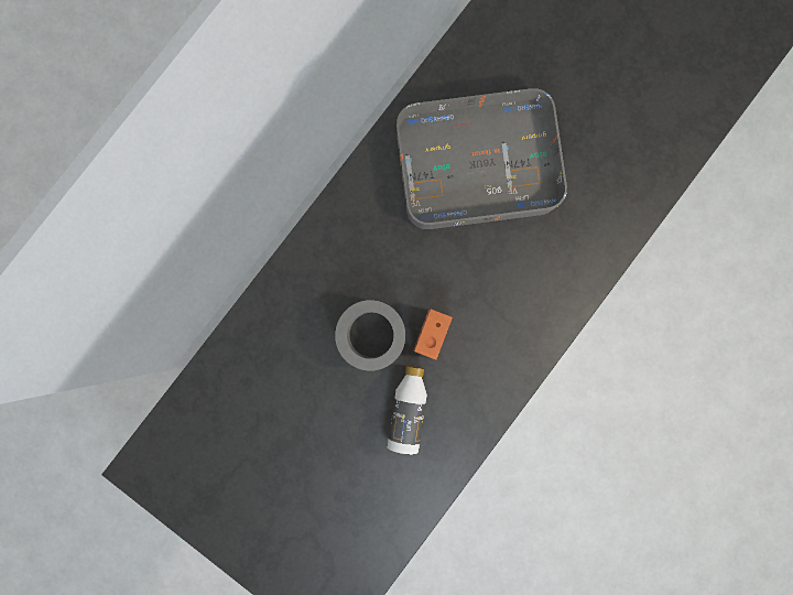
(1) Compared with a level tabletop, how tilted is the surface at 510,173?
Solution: 0 deg
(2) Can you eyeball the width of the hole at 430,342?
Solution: 0.7 in
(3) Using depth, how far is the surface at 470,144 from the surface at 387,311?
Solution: 12.9 in
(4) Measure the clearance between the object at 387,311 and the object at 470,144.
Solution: 5.7 in
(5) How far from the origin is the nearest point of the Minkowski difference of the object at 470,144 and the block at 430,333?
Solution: 5.5 in
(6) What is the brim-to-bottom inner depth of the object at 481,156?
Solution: 1.5 in
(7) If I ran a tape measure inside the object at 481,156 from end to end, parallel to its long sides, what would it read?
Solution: 10.2 in
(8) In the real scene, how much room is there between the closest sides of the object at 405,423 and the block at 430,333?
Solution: 0.9 in
